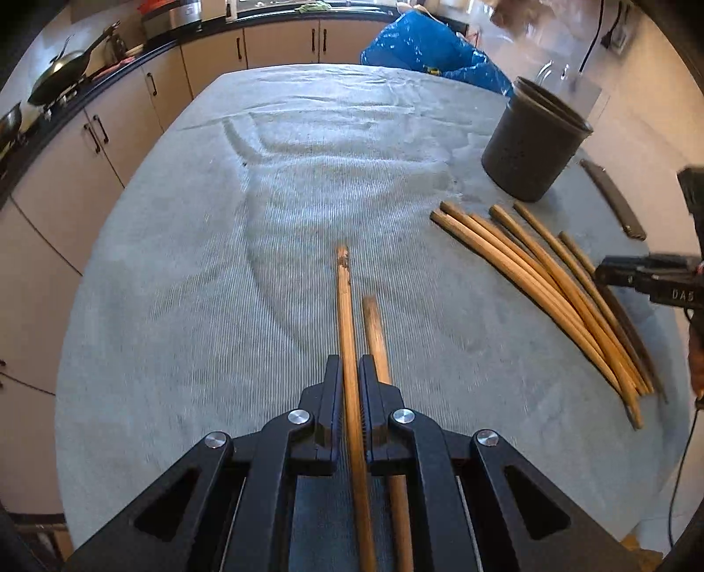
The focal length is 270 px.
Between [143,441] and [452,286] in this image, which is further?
[452,286]

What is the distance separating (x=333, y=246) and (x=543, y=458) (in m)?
0.185

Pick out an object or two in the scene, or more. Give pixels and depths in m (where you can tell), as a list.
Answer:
- dark perforated holder pot [533,145]: 0.159 m
- wok [62,75]
- blue bag [431,49]
- long wooden chopstick [344,304]: 0.140 m

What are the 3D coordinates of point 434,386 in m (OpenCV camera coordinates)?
(0.042, 0.047, 0.127)

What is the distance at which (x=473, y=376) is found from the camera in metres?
0.130

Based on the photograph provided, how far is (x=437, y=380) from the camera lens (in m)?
0.128

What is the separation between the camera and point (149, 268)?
0.143 m

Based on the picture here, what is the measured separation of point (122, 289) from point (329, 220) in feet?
0.495

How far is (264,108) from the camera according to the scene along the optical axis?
9.66 inches

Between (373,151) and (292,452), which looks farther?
(373,151)

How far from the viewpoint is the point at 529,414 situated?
0.394 ft

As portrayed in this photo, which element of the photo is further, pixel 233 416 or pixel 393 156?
pixel 393 156

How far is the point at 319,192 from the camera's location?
0.181 metres

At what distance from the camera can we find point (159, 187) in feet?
0.585

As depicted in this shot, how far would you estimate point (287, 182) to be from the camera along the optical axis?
0.184 m

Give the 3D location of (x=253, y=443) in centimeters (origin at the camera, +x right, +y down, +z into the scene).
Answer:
(-2.9, 4.5, 6.8)

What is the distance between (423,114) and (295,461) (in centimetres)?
34.4

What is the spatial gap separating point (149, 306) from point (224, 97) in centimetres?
31.1
